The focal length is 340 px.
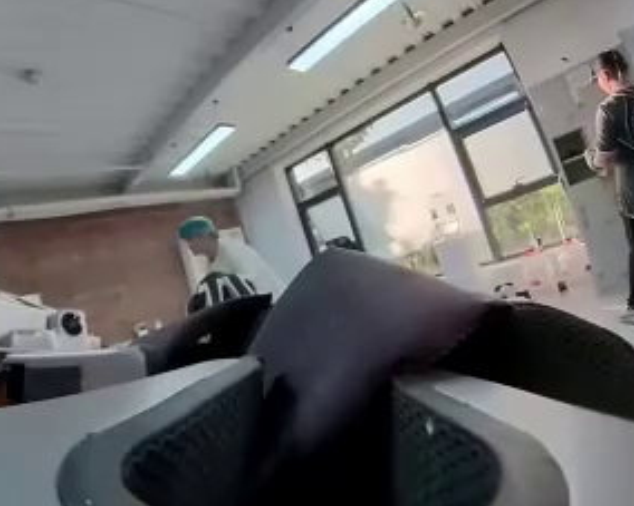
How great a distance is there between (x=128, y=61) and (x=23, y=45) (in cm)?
77.6

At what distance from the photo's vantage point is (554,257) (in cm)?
277.6

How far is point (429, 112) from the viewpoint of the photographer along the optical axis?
3.597 metres

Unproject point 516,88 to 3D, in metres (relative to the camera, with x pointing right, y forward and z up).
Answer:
(2.087, 2.934, 1.644)

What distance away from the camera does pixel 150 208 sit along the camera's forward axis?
4.567m

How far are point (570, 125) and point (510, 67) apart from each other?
44.78 inches

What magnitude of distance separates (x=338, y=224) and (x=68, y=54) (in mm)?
3762

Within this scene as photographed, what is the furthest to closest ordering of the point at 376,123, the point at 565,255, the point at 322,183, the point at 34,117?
the point at 322,183, the point at 376,123, the point at 565,255, the point at 34,117

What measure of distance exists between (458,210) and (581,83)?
185.4 cm

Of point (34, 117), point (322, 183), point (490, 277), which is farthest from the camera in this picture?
point (322, 183)

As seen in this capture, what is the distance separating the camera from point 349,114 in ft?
13.481

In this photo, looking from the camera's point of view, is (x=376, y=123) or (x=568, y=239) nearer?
(x=568, y=239)

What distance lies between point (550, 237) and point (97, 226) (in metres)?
5.377

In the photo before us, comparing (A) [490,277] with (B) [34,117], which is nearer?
(B) [34,117]

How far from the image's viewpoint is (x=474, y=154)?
3421 mm

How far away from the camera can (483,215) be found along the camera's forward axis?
11.456 ft

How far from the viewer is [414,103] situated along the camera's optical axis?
3689 mm

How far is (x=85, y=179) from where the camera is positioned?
3717mm

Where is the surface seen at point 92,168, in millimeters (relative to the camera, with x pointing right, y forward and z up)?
(-2680, 3476, 946)

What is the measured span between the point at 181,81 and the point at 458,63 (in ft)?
9.483

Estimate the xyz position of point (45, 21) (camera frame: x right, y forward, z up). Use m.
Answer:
(-1.655, 1.396, 1.346)

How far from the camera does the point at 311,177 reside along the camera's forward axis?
16.044 ft

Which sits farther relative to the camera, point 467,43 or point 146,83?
point 467,43
